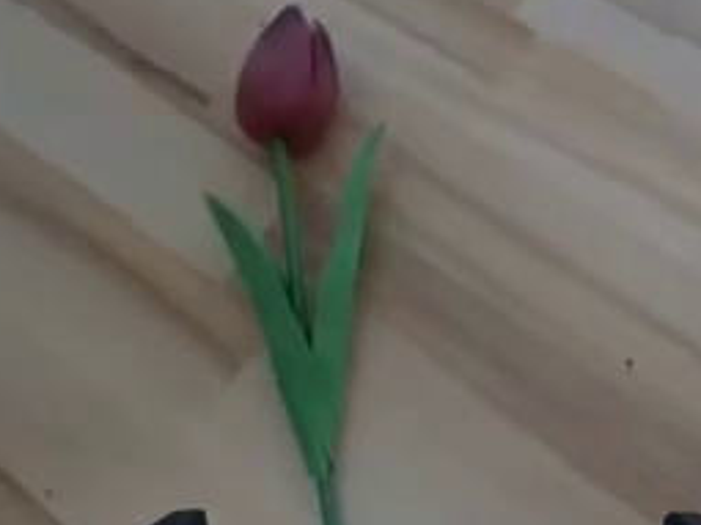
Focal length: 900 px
> For this image, determine the depth of the dark maroon tulip. Use inches. Round it.
Around 12 inches.
> i wonder if the dark maroon tulip is wider than 3 inches
Write 1 for yes and 0 for no.
0
